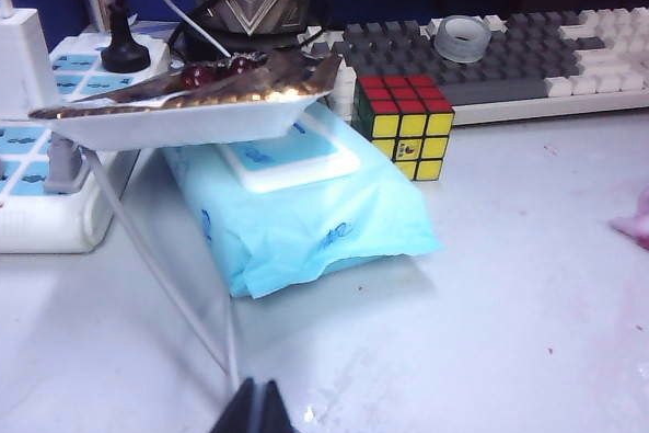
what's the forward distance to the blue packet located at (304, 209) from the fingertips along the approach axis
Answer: Approximately 14.8 centimeters.
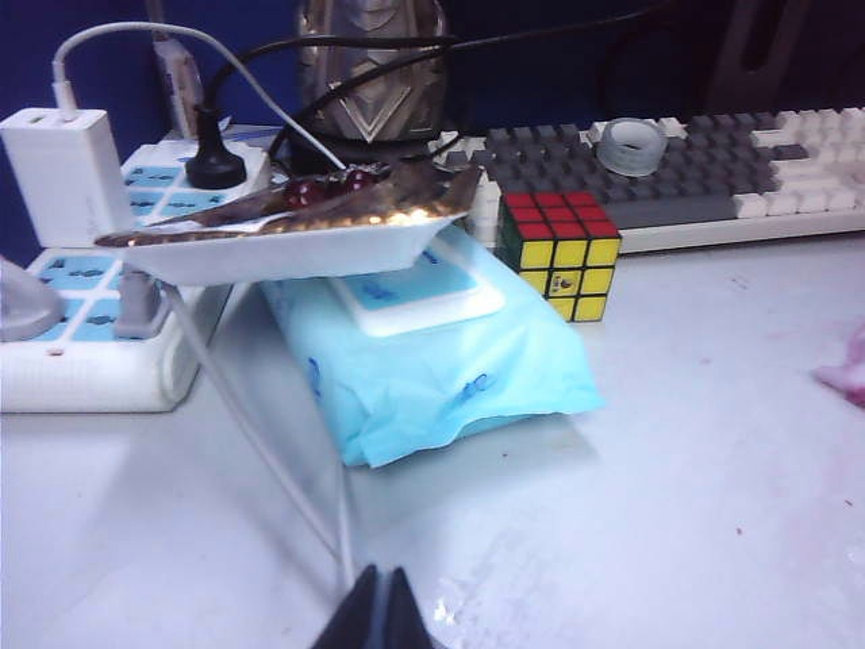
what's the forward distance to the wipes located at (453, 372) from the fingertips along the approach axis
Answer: Approximately 14.2 centimeters.
